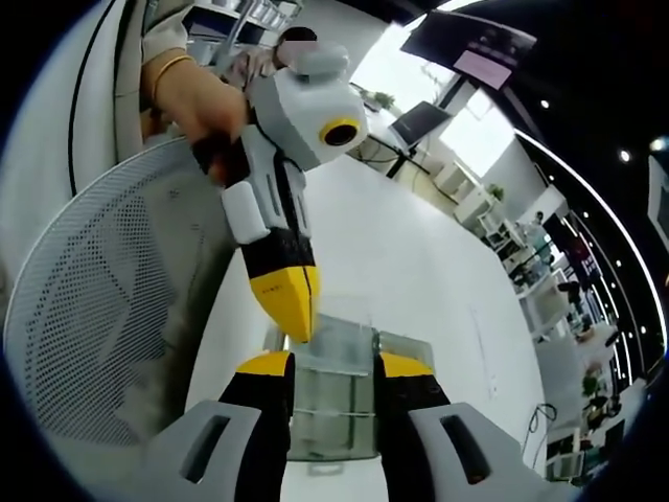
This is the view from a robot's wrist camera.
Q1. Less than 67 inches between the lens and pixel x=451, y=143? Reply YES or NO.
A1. NO.

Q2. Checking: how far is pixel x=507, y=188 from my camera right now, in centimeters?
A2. 412.8 centimeters.

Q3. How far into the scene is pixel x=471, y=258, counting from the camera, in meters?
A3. 0.728 meters.

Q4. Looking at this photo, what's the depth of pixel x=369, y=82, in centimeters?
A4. 334.9 centimeters.

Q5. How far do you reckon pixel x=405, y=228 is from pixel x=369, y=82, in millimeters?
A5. 4391 millimeters.

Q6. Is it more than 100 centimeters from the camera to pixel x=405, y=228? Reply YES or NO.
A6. NO.

